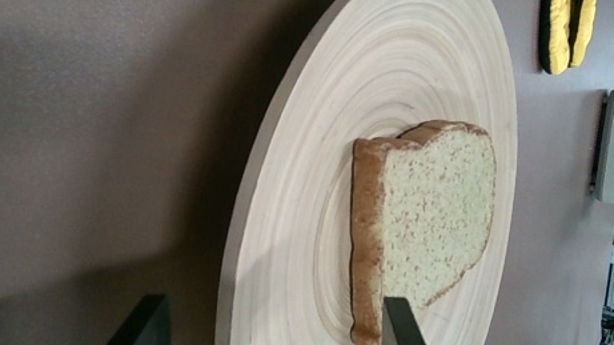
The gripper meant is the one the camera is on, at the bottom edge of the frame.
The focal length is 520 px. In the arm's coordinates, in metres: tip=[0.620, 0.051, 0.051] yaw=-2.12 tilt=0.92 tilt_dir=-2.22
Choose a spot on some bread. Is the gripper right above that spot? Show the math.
Bread: pixel (422, 204)
Spot straight below the gripper: (235, 322)
Gap right in the picture ≈ 0.160 m
Gap up in the picture ≈ 0.001 m
Picture right, in the arm's axes = (cos(yaw), sin(yaw)) = (cos(-2.12), sin(-2.12)) = (-0.522, -0.853)
Picture up, in the arm's axes = (-sin(yaw), cos(yaw)) = (0.853, -0.522)
Move = gap right × picture right + gap up × picture up = 0.160 × (-0.522, -0.853) + 0.001 × (0.853, -0.522) = (-0.083, -0.137) m
Target = tip + move = (0.620, 0.051) + (-0.083, -0.137) = (0.537, -0.086) m
Distance to move = √((-0.083)² + (-0.137)²) = 0.160 m
Lined up (within 0.02 m)? 0.160 ≥ 0.02, so no
